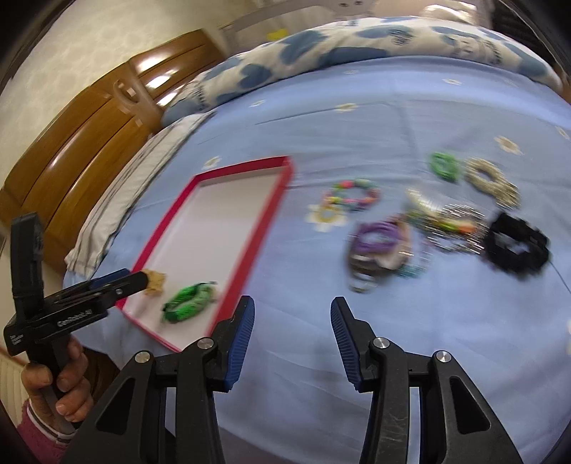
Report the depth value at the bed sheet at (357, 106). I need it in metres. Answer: 0.372
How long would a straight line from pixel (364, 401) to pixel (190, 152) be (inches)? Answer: 27.0
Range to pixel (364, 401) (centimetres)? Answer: 12.2
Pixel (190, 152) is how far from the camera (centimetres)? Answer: 56.6
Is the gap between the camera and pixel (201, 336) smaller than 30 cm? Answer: Yes
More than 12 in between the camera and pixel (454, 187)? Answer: No
